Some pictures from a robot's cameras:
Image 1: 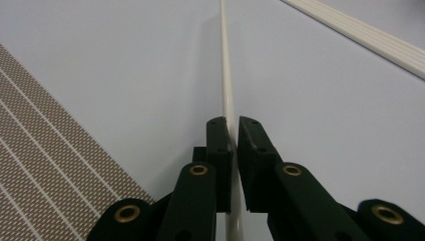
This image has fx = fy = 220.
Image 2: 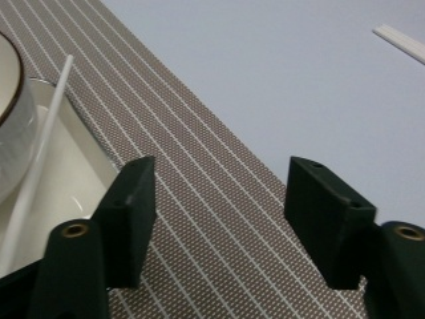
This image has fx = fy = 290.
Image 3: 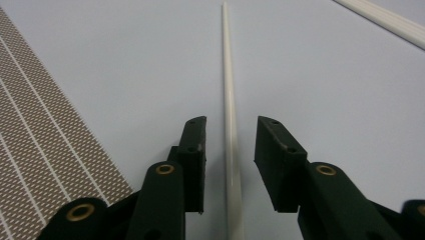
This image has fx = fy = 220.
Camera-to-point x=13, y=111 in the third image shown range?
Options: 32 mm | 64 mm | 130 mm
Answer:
130 mm
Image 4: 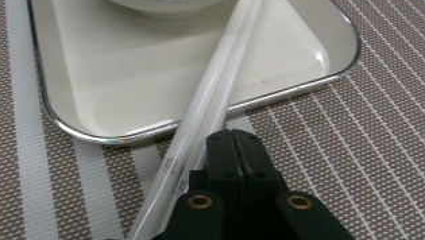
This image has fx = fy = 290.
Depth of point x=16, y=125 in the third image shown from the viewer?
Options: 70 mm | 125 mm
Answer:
125 mm
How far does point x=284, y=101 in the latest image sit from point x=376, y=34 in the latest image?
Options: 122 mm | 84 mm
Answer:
84 mm
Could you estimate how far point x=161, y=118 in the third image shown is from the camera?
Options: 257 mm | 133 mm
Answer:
133 mm
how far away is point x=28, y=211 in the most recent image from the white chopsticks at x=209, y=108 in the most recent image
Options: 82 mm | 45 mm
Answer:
82 mm
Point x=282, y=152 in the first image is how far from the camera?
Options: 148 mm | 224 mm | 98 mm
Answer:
148 mm
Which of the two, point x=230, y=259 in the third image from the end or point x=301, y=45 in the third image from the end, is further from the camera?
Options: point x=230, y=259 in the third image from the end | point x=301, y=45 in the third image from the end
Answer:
point x=301, y=45 in the third image from the end
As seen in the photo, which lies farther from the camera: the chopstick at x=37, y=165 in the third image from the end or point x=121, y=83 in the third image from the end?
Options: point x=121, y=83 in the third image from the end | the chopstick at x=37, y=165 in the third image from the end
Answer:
point x=121, y=83 in the third image from the end
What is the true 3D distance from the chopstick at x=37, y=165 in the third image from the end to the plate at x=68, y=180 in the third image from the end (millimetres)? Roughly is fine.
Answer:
18 mm
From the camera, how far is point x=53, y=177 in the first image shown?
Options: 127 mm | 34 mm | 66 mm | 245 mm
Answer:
127 mm
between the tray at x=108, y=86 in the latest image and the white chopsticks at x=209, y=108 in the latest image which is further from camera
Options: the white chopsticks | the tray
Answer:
the tray
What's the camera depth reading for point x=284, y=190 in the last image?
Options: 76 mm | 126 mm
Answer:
76 mm
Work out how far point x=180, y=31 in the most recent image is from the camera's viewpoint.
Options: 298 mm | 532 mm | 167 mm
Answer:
167 mm
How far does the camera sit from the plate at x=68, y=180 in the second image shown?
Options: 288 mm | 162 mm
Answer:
162 mm
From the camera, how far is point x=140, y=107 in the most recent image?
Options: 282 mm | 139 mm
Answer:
139 mm
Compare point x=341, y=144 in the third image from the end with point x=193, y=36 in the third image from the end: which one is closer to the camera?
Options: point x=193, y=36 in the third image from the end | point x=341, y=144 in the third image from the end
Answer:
point x=341, y=144 in the third image from the end
